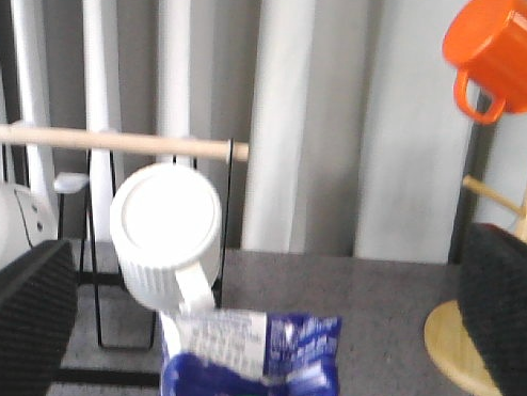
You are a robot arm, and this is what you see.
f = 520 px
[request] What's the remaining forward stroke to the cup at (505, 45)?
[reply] 26.3 cm
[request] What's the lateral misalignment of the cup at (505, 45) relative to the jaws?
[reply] Right: 15.9 cm
